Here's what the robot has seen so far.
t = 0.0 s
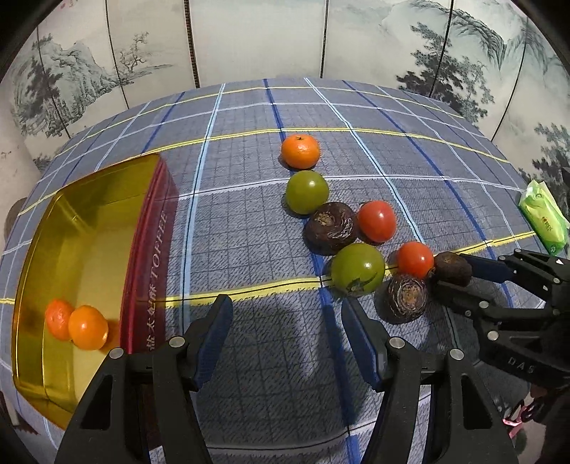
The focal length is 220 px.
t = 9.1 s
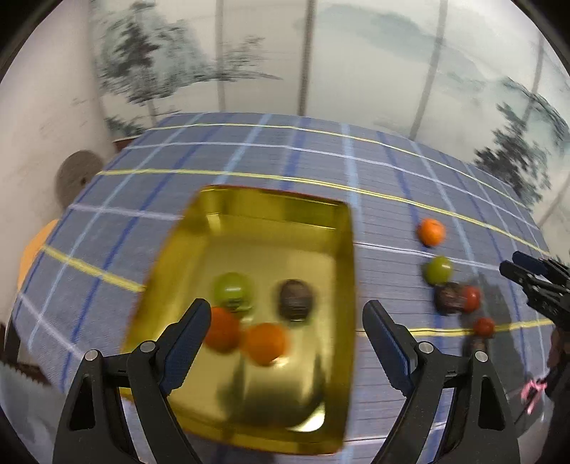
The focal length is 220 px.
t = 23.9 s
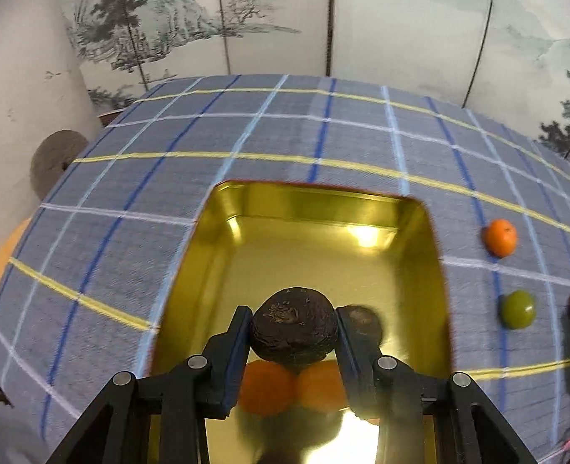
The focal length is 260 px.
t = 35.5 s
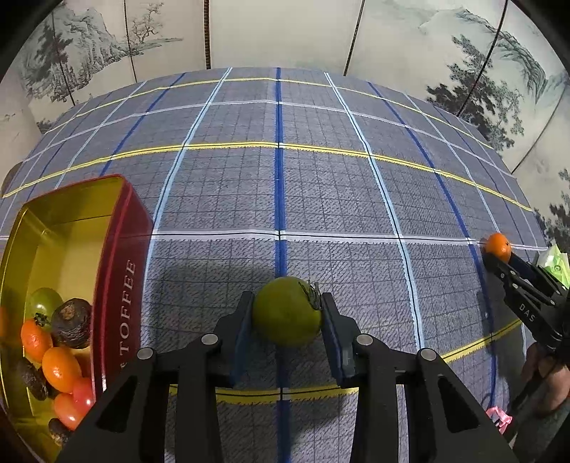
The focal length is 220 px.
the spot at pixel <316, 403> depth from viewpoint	10.6 cm
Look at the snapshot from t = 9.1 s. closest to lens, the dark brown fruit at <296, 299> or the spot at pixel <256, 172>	the dark brown fruit at <296, 299>
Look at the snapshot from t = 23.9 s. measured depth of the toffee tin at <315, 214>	22.4 cm
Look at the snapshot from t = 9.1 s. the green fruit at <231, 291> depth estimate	17.7 cm
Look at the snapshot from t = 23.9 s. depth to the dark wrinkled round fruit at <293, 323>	9.7 cm
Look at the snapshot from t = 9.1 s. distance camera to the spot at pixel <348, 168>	36.6 cm
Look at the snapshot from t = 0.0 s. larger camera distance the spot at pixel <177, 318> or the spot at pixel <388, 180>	the spot at pixel <388, 180>
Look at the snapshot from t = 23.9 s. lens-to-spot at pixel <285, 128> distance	33.8 cm
